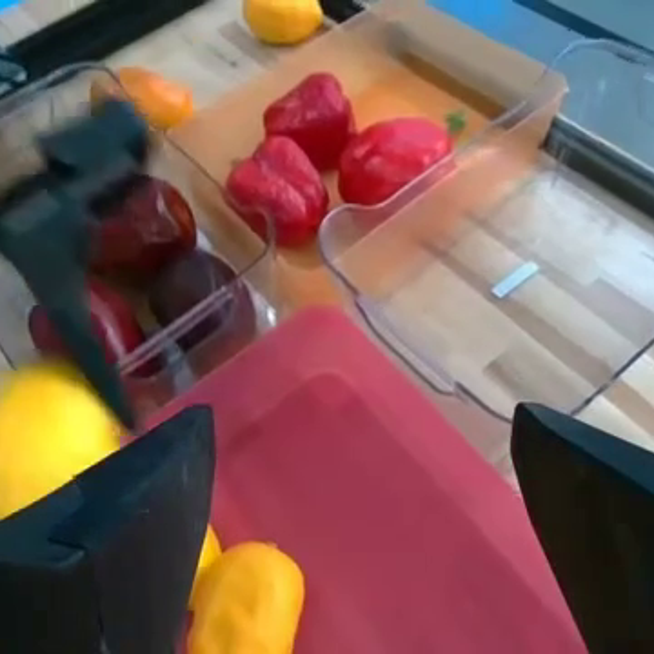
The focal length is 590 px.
To bring the yellow fruit at <51, 429> horizontally closer to the red pepper at <400, 146>, is moving it rightward in the image the wrong way?
No.
If the yellow fruit at <51, 429> is nudged a bit to the left in the camera view, does the horizontal gap between it and the red pepper at <400, 146> shrink?
No.
Once the picture is rotated 180 degrees, which would have the smaller top-origin y pixel value, the yellow fruit at <51, 429> or the red pepper at <400, 146>?
The yellow fruit.
